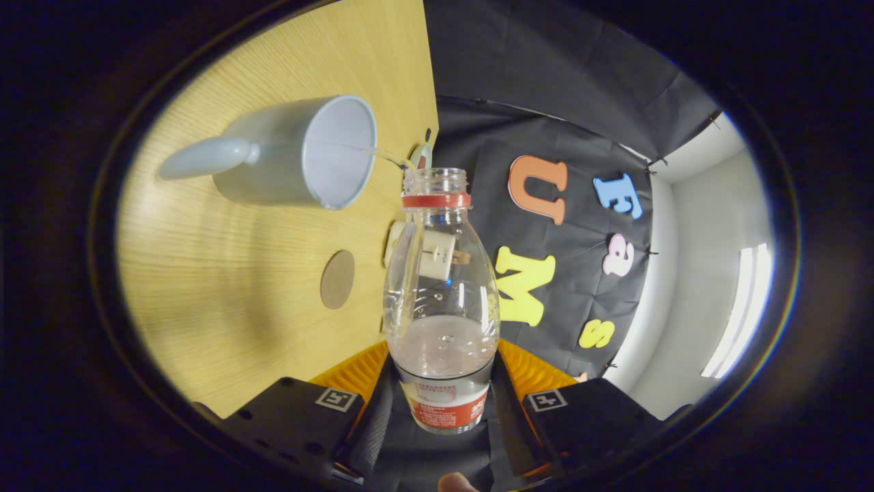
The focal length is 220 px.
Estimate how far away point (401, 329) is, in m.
0.100
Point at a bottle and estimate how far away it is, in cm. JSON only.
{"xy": [441, 320], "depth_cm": 9.6}
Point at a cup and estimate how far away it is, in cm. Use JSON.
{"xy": [289, 158], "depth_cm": 7.6}
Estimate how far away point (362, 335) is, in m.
0.536
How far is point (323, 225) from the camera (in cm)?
31.2
